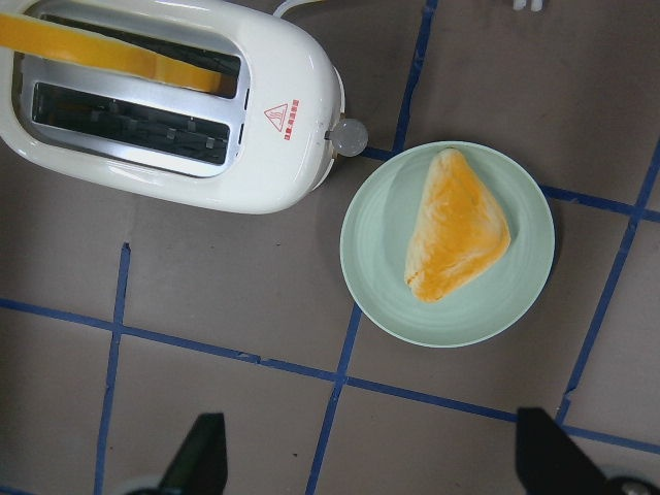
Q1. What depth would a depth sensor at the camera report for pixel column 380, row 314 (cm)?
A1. ~46.7 centimetres

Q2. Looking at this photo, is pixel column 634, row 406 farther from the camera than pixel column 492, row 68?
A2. yes

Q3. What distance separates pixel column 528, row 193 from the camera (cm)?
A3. ~43.5 centimetres

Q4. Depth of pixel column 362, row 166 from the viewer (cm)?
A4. ~45.3 centimetres

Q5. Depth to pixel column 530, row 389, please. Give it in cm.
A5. ~49.4 centimetres

